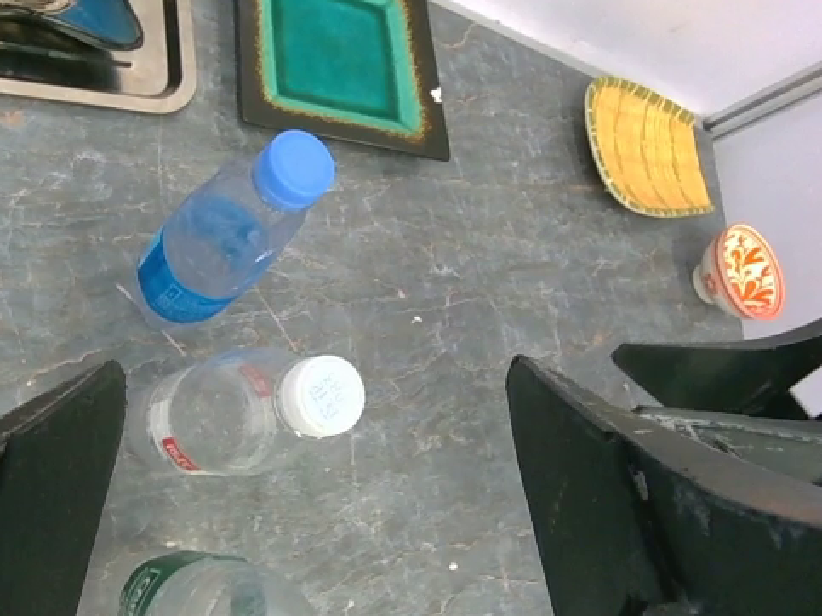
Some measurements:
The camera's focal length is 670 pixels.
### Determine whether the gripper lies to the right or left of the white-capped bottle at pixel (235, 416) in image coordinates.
right

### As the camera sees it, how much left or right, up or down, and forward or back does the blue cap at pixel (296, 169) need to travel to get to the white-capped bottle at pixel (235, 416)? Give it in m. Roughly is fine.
left 0.03, down 0.11 and forward 0.02

